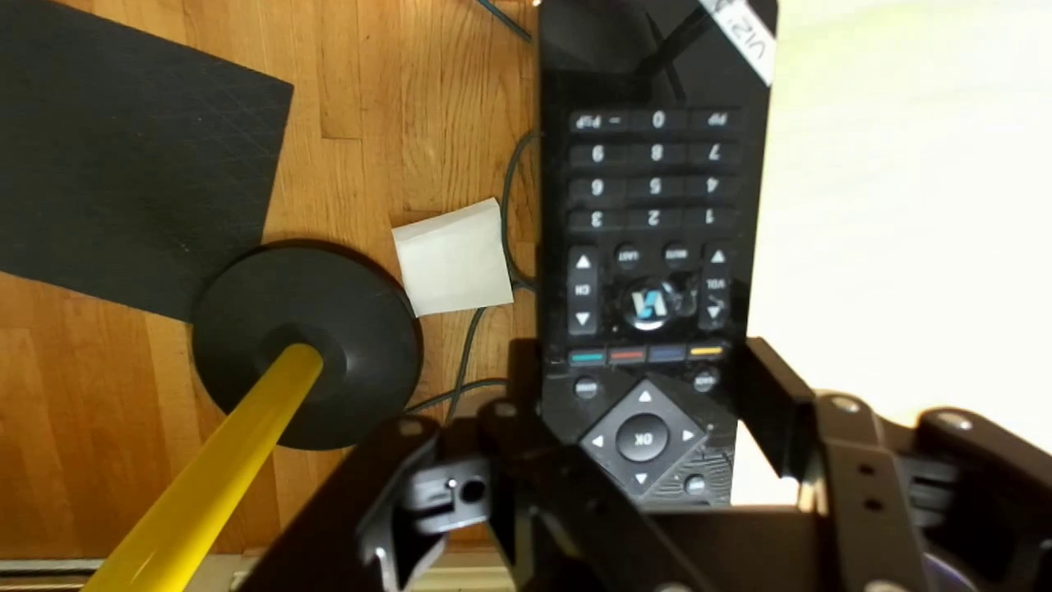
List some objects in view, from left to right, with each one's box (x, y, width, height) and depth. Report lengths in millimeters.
- black mat: [0, 0, 293, 321]; 877 mm
- yellow pole with black base: [84, 344, 238, 248]; 524 mm
- white paper note: [393, 198, 120, 119]; 935 mm

